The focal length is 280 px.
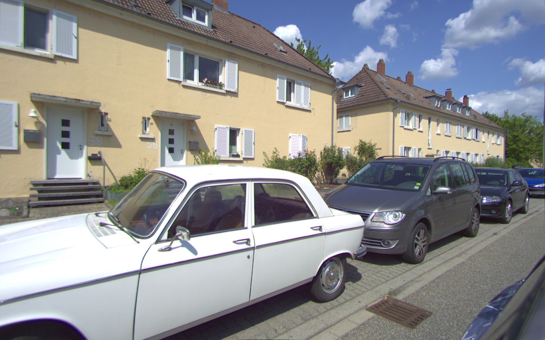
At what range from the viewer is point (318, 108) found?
16.4 meters

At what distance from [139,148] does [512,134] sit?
54894 mm

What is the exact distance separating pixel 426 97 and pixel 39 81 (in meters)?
31.5

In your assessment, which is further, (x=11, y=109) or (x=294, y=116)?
(x=294, y=116)

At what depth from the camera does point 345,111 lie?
25.6 metres

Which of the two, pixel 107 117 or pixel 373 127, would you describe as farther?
pixel 373 127

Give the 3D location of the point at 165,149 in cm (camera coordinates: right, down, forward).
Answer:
(-404, -65, 1103)

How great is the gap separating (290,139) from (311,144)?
1.69 metres

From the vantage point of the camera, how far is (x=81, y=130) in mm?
9265

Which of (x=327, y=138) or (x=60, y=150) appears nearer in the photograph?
(x=60, y=150)

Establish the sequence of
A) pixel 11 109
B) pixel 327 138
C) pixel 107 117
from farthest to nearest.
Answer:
pixel 327 138 > pixel 107 117 > pixel 11 109

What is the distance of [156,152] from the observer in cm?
1063

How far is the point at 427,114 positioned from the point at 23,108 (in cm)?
2774

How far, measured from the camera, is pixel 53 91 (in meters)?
8.62

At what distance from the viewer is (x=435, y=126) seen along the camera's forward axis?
87.0ft

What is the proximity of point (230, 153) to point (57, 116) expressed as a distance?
635 cm

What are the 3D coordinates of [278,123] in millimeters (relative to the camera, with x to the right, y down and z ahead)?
(483, -2144, 14427)

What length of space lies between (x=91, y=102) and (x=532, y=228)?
1252cm

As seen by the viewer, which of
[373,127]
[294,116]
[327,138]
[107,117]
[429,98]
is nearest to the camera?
[107,117]

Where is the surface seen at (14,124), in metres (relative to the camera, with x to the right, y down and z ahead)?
(-7.25, -1.15, 8.04)

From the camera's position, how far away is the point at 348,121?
2528 centimetres

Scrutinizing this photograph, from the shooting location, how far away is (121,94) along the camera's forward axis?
9845 millimetres

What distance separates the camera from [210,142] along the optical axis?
12.0 meters
